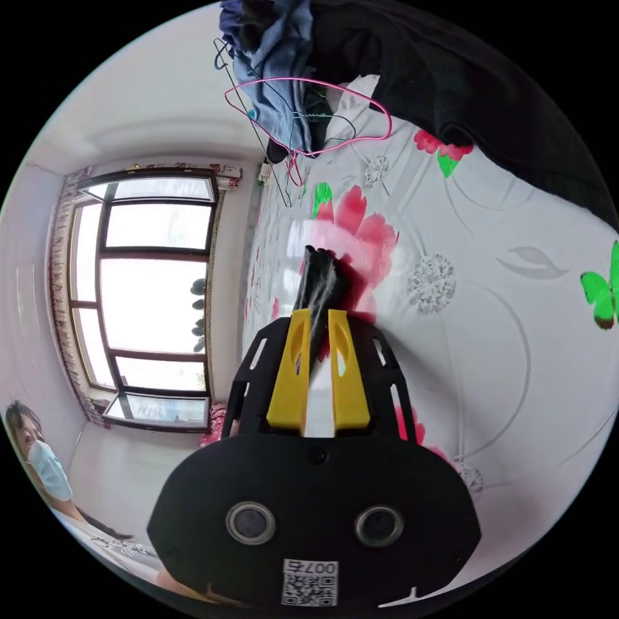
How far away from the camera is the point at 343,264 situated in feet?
0.635

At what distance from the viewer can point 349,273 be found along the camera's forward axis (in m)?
0.183
